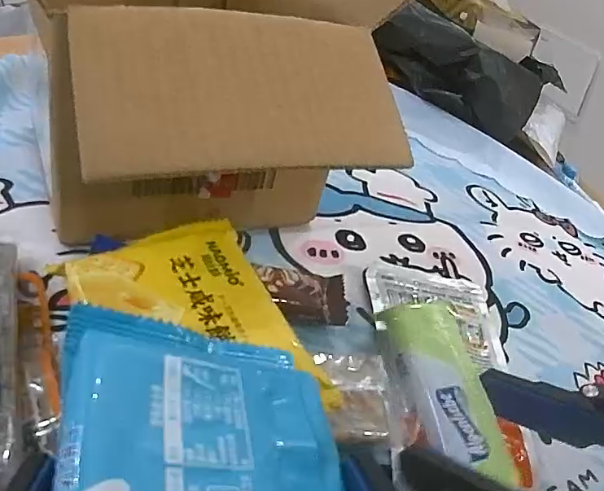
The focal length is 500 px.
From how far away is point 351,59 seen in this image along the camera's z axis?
203 millimetres

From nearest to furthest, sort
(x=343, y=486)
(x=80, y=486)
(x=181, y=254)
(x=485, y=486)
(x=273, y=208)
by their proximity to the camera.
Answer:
(x=80, y=486), (x=343, y=486), (x=485, y=486), (x=181, y=254), (x=273, y=208)

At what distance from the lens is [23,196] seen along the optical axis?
9.64 inches

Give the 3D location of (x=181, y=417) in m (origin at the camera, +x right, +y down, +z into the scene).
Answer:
(-0.026, 0.037, 0.102)

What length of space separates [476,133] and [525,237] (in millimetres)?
168

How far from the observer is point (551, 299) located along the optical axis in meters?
0.30

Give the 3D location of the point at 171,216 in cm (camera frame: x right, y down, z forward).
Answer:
(-6.1, -1.5, 23.1)

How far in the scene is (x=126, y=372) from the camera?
0.10 meters

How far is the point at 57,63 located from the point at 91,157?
0.06 meters

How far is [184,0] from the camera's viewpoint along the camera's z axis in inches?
12.20

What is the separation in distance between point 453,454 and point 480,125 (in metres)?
0.41

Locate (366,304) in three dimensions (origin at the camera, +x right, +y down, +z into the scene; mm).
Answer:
(32, 28, 240)

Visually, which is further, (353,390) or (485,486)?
(353,390)

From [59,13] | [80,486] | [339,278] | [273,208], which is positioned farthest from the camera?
[273,208]

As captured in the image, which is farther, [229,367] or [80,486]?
[229,367]

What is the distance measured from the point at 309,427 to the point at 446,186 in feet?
1.02

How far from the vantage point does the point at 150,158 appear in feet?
0.50

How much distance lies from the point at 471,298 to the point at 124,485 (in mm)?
227

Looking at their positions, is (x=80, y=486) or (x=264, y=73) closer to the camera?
(x=80, y=486)

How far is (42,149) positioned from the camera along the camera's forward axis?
0.23m

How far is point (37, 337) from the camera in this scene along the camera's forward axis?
0.537 ft

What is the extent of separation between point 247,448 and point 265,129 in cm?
11.1

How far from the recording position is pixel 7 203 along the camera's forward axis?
0.24m
